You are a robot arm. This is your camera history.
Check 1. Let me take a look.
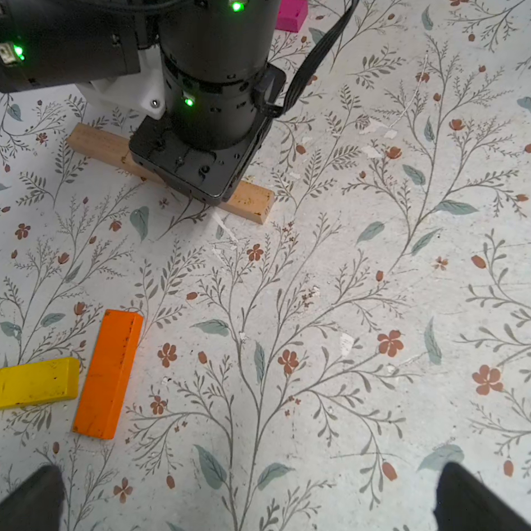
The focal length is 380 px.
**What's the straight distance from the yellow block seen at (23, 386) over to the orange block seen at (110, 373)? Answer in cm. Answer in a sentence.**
I get 7.3 centimeters.

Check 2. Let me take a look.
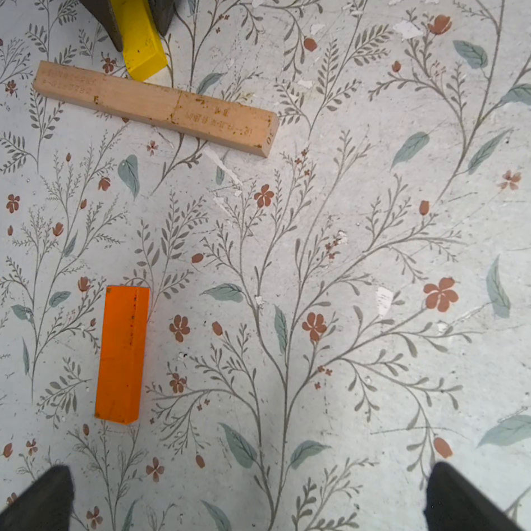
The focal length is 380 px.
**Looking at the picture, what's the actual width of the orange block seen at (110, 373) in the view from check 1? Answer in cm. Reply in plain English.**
The orange block seen at (110, 373) in the view from check 1: about 3.2 centimeters.

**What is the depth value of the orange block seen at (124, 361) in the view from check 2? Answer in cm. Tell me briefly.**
Approximately 26.3 centimeters.

